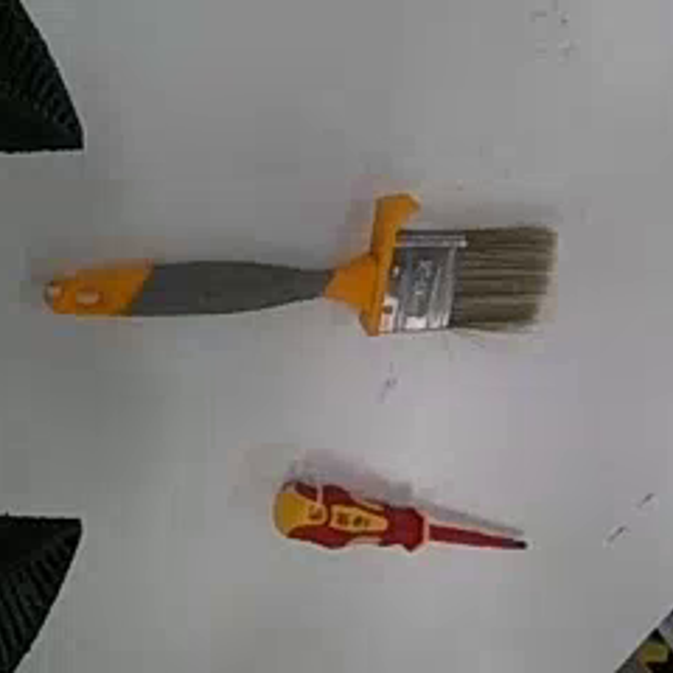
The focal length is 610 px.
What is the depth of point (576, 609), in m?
0.504
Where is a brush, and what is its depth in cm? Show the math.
Pixel: (461, 279)
Opposite edges: (56, 278), (552, 257)
Size in the image = sqrt((552 - 56)^2 + (278 - 257)^2) = 496 px
Real size ≈ 21.9 cm
Distance from the camera = focal length * real size / size in the image = 610 * 21.9 / 496 = 26.9 cm
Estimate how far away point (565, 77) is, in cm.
25.7
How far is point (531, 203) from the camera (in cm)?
28.6
